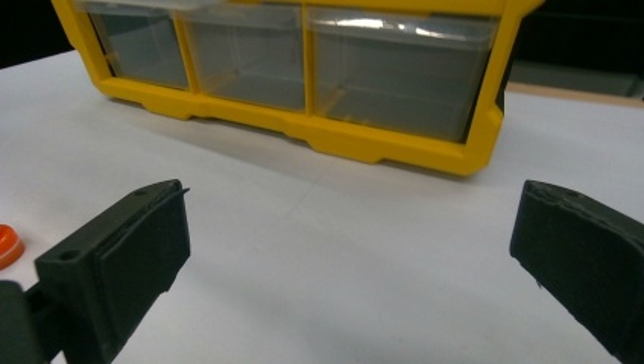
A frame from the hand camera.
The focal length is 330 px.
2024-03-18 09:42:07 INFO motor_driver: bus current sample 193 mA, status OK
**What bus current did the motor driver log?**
193 mA.

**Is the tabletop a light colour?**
Yes, it is.

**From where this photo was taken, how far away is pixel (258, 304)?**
It's roughly 0.162 m from the lens.

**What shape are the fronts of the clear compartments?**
Roughly rectangular.

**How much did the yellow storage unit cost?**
The photo doesn't show what the storage unit cost.

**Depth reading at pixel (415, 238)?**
I'd say 0.195 m.

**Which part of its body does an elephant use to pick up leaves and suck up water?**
An elephant uses its trunk to do both.

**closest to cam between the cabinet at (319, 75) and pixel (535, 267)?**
Pixel (535, 267) is the nearer one.

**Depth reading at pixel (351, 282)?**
Close to 0.171 m.

